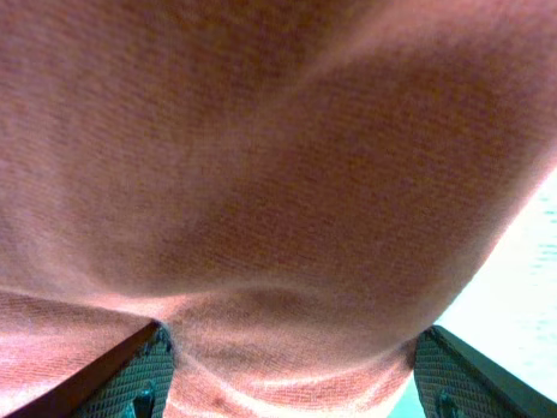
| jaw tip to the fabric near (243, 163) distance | 1.8 in |
